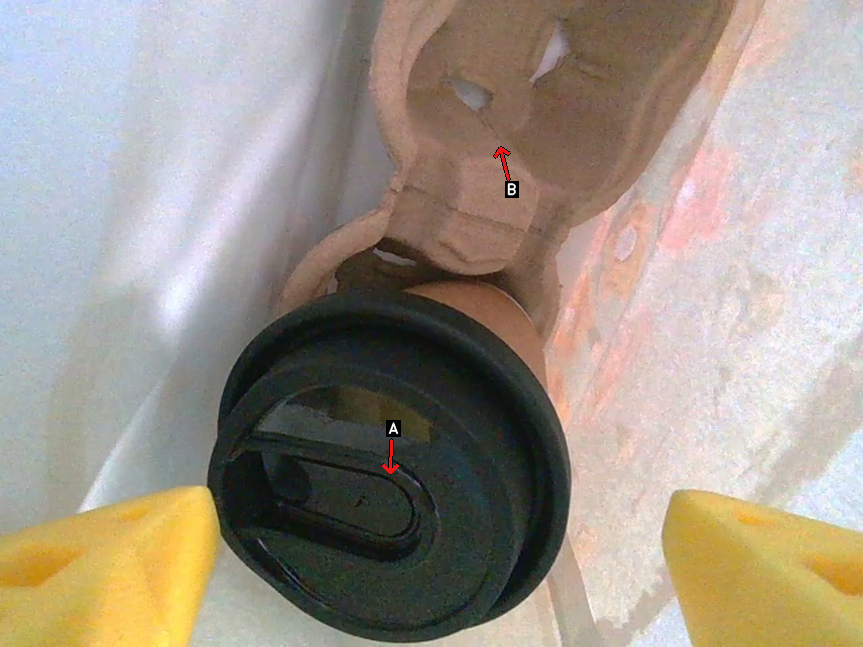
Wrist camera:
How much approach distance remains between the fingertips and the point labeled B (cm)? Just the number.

9.9

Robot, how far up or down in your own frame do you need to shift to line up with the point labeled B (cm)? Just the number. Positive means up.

4.8

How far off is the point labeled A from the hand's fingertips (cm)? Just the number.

1.8

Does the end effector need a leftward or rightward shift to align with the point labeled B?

right

